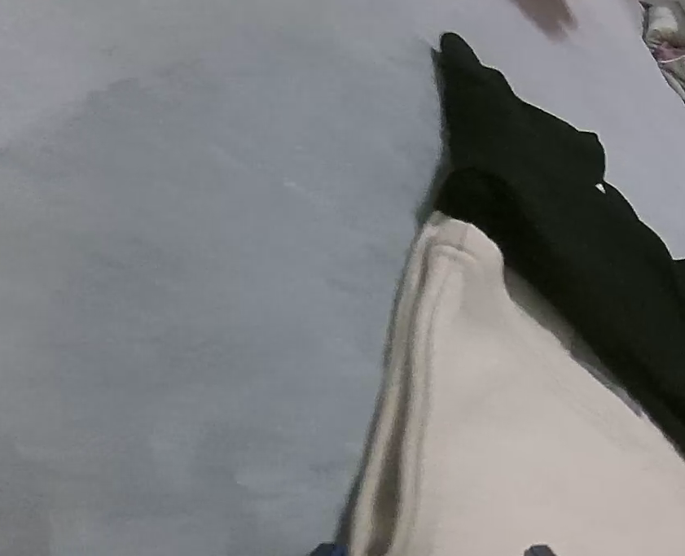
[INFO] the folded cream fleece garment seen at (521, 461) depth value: 19.5 cm.
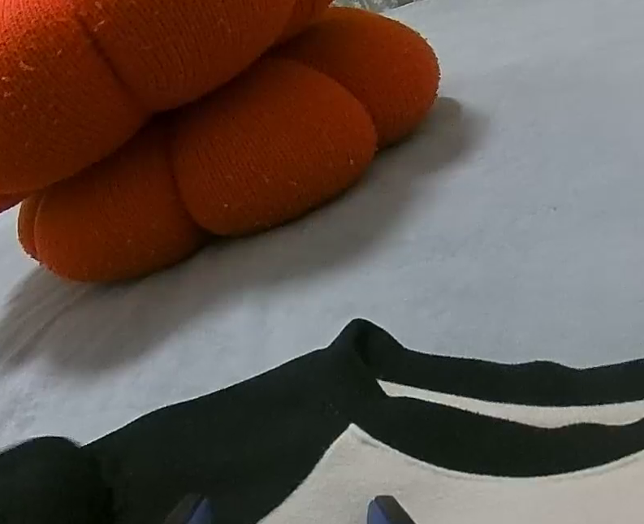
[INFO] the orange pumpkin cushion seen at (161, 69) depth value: 29.7 cm.
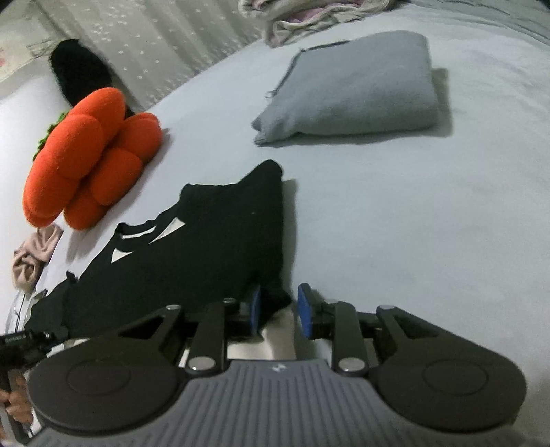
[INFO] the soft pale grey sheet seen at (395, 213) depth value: 15.8 cm.
